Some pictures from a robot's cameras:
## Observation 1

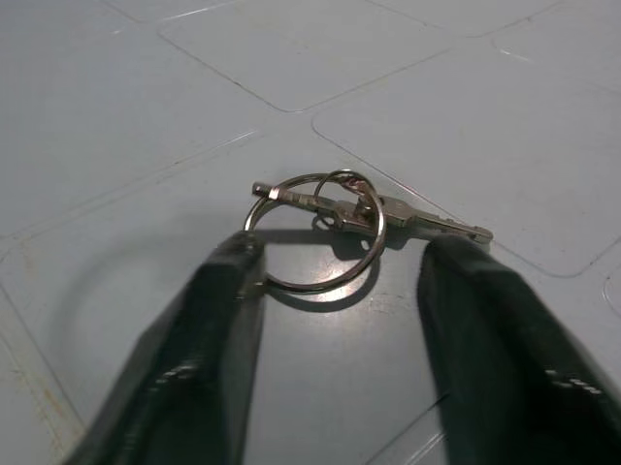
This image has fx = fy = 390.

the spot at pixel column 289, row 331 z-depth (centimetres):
10
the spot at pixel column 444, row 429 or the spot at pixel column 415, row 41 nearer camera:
spot at pixel column 444, row 429
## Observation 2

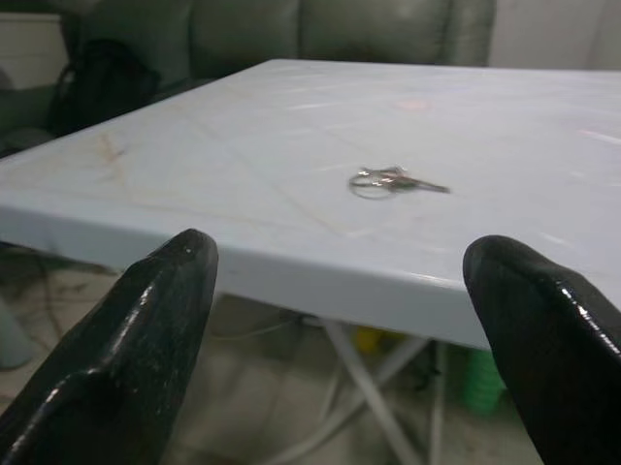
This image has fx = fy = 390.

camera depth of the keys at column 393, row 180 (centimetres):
32
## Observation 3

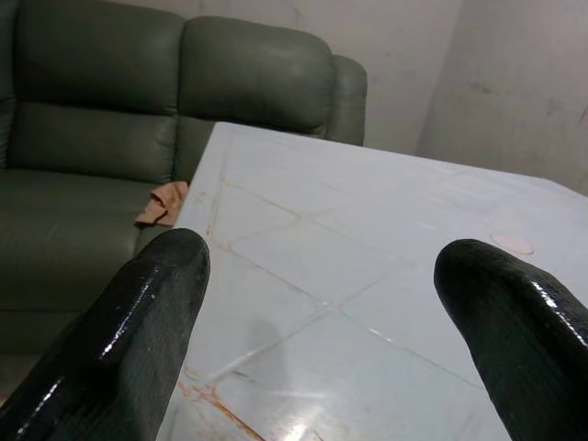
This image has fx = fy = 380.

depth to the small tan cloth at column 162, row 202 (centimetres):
96
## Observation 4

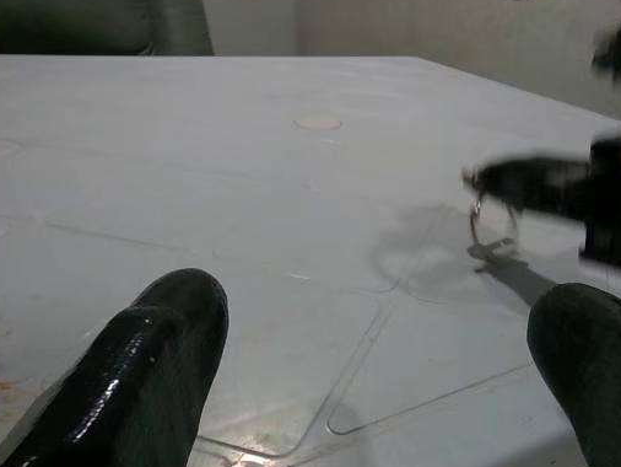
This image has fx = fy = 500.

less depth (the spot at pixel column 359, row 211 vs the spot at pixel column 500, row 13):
spot at pixel column 359, row 211
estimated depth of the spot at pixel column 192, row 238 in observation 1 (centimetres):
11
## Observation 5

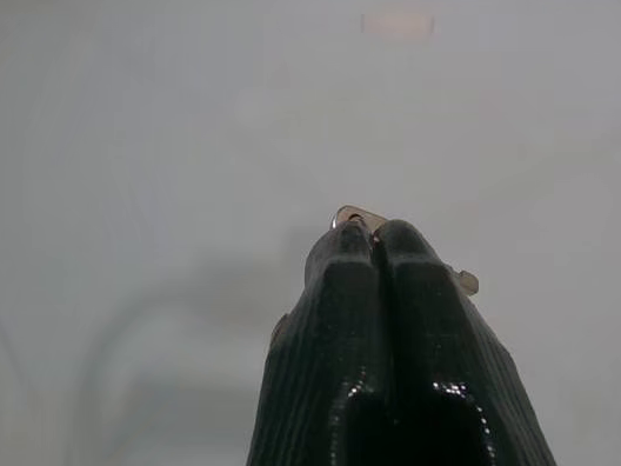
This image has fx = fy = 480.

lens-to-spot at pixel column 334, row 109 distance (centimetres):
23
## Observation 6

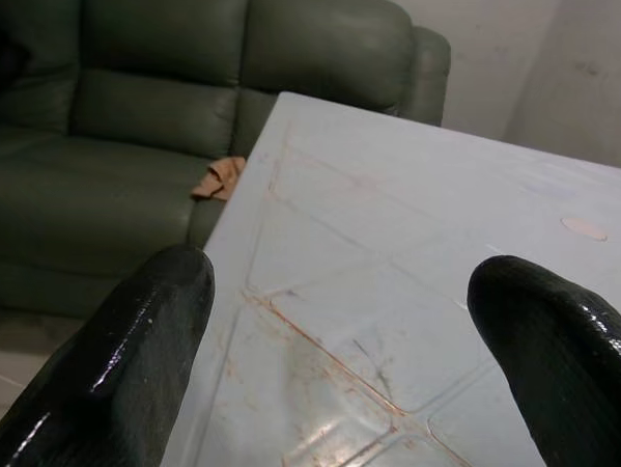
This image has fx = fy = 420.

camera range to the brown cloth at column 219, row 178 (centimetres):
104
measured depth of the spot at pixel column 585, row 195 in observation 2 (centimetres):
29
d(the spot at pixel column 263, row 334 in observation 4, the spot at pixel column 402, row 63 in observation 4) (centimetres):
76
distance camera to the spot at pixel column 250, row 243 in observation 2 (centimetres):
24
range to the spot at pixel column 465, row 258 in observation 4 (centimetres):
29
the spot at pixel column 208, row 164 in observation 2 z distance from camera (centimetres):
37
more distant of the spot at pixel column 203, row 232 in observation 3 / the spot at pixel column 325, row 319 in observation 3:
spot at pixel column 203, row 232 in observation 3
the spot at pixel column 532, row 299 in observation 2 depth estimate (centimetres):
7
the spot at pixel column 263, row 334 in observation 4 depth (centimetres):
23
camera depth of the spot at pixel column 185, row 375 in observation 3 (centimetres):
20
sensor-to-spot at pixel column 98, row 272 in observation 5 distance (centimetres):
16
